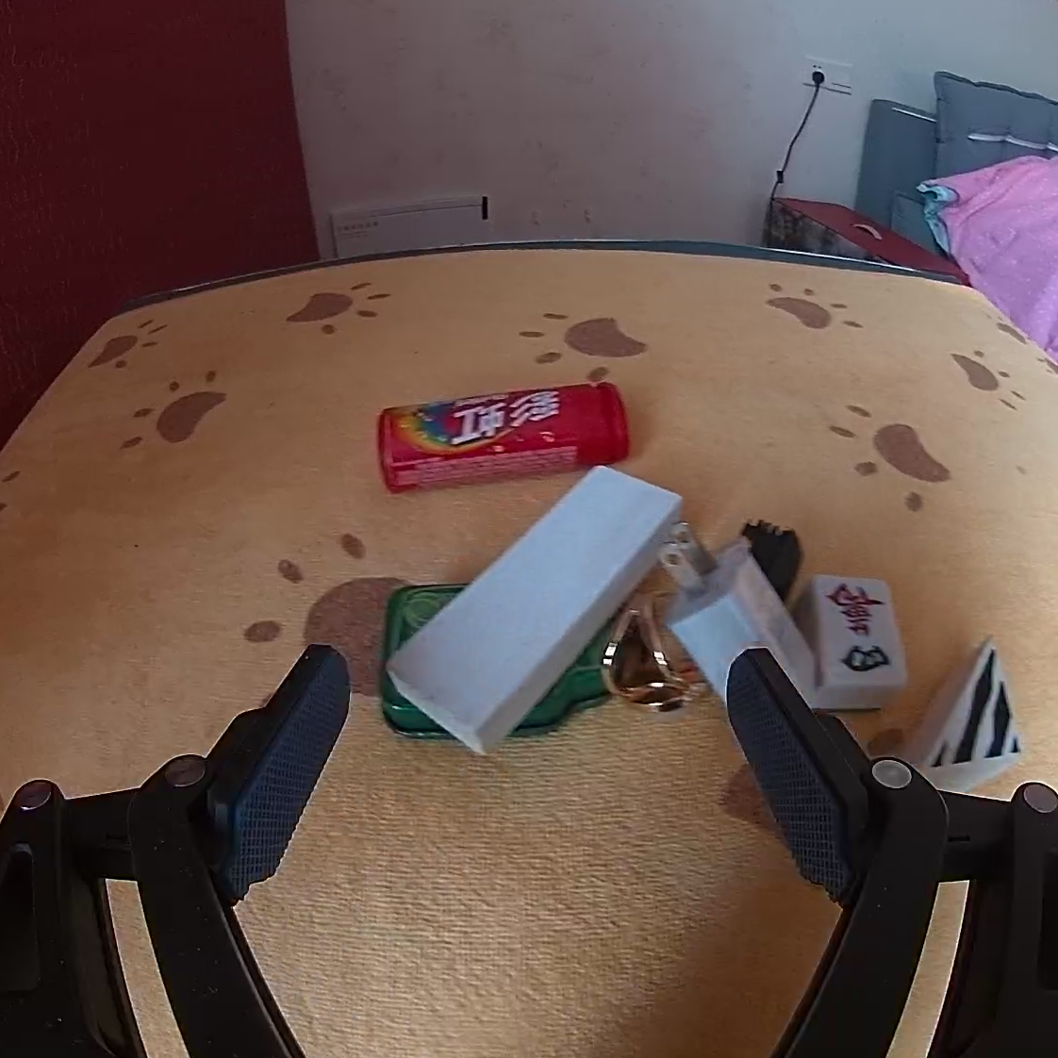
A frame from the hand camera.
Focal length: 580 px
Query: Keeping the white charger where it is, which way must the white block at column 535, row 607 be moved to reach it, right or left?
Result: Right.
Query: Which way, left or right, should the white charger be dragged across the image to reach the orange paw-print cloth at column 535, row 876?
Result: Left.
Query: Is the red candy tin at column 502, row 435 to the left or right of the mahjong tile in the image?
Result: Left.
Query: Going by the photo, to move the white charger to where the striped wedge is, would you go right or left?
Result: Right.
